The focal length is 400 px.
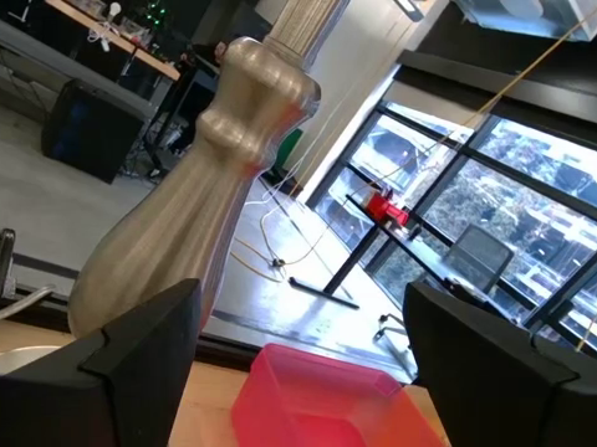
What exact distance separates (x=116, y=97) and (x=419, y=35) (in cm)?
377.2

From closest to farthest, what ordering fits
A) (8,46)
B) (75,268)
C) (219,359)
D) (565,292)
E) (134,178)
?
(219,359) < (75,268) < (8,46) < (134,178) < (565,292)

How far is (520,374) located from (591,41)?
4.430 m

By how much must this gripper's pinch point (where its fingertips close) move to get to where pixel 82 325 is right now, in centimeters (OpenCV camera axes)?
(-8.9, 2.2, 4.8)

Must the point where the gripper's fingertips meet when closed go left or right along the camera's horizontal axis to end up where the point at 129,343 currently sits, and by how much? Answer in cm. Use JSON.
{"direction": "left", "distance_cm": 2.9}

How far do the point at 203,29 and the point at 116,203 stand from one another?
1737 mm

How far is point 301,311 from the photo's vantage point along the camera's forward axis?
2.709m

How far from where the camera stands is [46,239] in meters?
1.688

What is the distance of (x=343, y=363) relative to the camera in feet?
1.281

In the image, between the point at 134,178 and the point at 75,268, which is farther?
the point at 134,178

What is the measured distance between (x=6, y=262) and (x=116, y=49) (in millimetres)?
2567

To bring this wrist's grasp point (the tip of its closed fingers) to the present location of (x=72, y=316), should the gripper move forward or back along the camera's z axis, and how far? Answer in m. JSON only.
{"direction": "forward", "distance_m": 0.052}

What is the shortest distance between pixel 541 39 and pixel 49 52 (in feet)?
13.071

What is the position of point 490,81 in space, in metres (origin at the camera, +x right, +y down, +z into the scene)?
(1.827, -1.364, 4.022)

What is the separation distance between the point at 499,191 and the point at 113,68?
337.4 centimetres

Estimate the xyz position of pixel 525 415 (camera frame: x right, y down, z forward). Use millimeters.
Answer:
(36, 30, 66)

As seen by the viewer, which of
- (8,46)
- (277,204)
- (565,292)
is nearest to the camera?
(8,46)

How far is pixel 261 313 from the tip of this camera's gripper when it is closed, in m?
2.304

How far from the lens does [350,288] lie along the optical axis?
3.622m

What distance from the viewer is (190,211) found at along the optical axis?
15.6 centimetres

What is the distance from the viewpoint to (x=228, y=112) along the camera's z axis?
0.480 feet

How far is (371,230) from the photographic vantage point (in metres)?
2.975

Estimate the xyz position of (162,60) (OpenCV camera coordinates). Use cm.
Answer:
(-88.1, -105.4, 252.8)

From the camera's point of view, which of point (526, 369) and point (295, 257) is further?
point (295, 257)

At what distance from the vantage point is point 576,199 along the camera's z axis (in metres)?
3.376

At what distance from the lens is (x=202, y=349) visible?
36.5 cm

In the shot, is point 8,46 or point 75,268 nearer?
point 75,268
